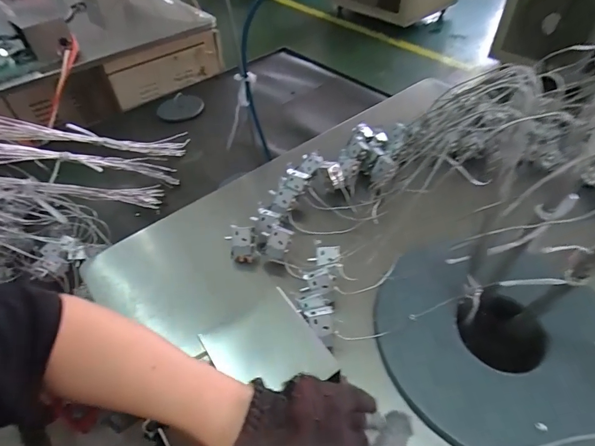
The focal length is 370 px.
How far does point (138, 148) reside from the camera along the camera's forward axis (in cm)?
91.5

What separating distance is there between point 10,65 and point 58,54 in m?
0.13

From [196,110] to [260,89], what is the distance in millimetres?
228

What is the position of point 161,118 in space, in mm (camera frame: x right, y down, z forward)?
(-427, -331, 1168)

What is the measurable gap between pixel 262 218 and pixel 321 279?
144mm

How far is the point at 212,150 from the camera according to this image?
1.10 metres

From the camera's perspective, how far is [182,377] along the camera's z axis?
0.32m

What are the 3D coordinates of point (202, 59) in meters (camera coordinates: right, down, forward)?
(-0.323, -0.555, 1.262)

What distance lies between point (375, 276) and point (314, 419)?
0.25 m

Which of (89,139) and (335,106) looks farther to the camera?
(335,106)

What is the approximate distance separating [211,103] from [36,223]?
649 mm

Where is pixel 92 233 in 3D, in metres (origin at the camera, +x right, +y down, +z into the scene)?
(-0.456, 0.022, 0.822)

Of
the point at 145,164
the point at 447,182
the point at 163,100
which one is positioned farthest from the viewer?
the point at 163,100

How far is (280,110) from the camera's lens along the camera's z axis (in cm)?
122.8

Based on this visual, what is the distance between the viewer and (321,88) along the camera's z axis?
1.31 m

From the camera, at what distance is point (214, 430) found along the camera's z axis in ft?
0.99

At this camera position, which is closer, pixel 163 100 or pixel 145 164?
pixel 145 164

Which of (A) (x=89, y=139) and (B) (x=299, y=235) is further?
(A) (x=89, y=139)

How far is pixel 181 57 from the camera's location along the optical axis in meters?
1.22

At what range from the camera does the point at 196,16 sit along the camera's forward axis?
131.2 cm

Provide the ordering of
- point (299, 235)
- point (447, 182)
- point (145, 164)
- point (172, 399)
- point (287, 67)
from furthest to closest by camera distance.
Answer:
point (287, 67), point (145, 164), point (447, 182), point (299, 235), point (172, 399)

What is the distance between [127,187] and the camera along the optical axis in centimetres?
84.0

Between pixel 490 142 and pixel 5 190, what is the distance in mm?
901
